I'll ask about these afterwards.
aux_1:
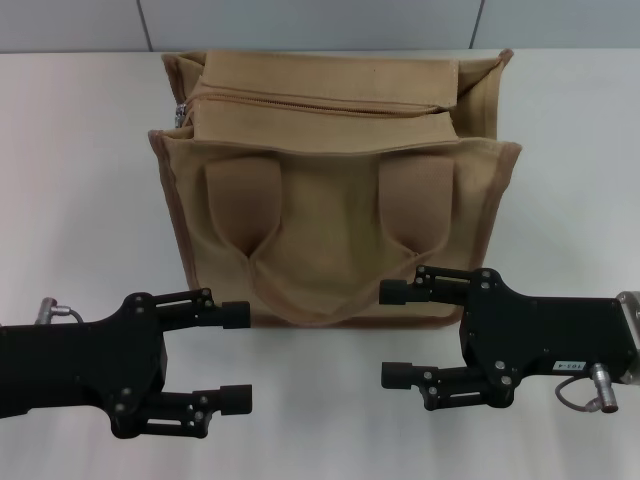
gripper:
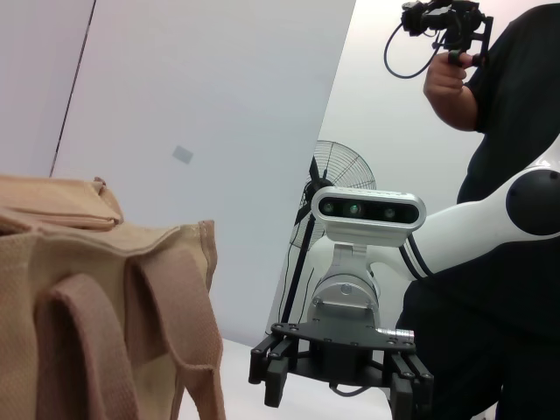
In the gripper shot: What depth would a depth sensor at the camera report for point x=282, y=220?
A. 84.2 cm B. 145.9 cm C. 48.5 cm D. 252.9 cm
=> A
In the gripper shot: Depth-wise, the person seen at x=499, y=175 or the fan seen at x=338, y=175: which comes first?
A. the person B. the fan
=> A
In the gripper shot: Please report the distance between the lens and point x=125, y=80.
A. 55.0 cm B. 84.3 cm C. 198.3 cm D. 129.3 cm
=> B
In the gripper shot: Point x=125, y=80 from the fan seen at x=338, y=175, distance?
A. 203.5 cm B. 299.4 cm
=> A
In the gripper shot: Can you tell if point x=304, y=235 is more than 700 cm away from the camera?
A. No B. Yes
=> A
